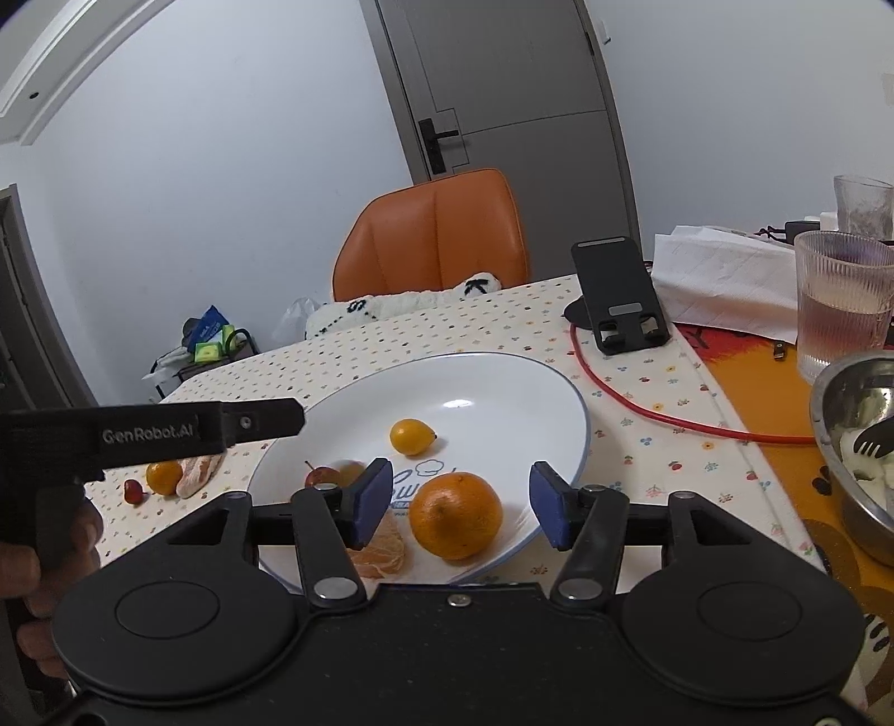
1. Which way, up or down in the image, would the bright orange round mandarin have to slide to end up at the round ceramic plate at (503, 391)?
up
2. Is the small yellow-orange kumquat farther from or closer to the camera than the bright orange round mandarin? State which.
farther
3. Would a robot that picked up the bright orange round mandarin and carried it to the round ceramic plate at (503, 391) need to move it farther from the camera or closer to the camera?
farther
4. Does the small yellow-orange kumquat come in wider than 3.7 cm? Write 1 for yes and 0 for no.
0
